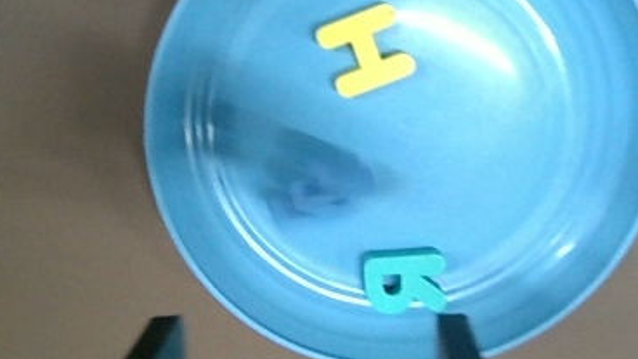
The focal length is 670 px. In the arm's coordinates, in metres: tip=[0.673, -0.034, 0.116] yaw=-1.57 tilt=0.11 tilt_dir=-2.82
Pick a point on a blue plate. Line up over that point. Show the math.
Blue plate: pixel (559, 94)
Spot straight below the gripper: (314, 182)
Gap right in the picture ~ 0.099 m
Gap up in the picture ~ 0.034 m
Picture right, in the arm's axes = (cos(yaw), sin(yaw)) = (cos(-1.57), sin(-1.57)) = (0.001, -1.000)
Picture up, in the arm's axes = (-sin(yaw), cos(yaw)) = (1.000, 0.001)
Move = gap right * picture right + gap up * picture up = 0.099 * (0.001, -1.000) + 0.034 * (1.000, 0.001) = (0.034, -0.099) m
Goal = tip + move = (0.673, -0.034) + (0.034, -0.099) = (0.707, -0.133) m
Length of the move = sqrt(0.034**2 + (-0.099)**2) = 0.105 m
Lined up already (within 0.02 m)? 0.105 >= 0.02, so no
